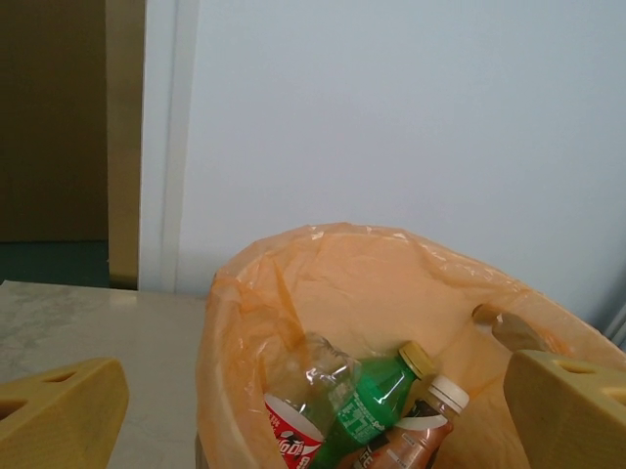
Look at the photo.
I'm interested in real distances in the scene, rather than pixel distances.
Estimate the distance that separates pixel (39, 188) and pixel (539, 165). 208.5 cm
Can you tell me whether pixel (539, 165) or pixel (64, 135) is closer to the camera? pixel (539, 165)
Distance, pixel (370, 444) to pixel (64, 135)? 193.1 cm
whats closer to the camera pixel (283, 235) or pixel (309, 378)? pixel (283, 235)
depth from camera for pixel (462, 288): 32.3 cm
